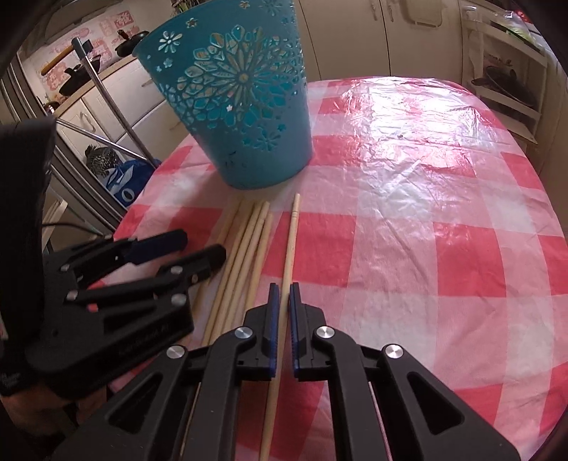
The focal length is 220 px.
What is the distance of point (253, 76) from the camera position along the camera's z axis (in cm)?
11.0

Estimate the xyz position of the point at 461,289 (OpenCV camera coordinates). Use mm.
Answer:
(108, 31, 99)

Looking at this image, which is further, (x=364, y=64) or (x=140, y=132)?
(x=140, y=132)

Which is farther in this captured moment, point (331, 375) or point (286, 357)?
point (286, 357)

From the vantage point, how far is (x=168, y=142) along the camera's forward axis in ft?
3.460

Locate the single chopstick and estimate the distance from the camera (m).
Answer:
(289, 245), 0.151 m

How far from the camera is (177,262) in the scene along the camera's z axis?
118mm

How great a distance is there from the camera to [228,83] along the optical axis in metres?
0.109

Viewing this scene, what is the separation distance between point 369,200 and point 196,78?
0.149 metres

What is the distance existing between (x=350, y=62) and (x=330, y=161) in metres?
1.038

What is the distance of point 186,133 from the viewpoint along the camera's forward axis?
1154mm

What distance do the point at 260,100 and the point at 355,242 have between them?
0.378 feet

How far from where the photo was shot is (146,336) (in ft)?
0.217

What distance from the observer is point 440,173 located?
15.0 centimetres

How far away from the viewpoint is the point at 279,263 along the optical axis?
0.147m

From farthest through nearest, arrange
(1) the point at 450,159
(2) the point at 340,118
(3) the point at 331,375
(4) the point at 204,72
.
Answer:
1. (2) the point at 340,118
2. (1) the point at 450,159
3. (4) the point at 204,72
4. (3) the point at 331,375

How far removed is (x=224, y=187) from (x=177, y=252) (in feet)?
0.260

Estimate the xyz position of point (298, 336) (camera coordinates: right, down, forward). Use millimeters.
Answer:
(5, 40, 82)

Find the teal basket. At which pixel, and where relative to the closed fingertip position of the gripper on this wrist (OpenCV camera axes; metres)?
(245,117), offset (-0.029, -0.120, 0.004)
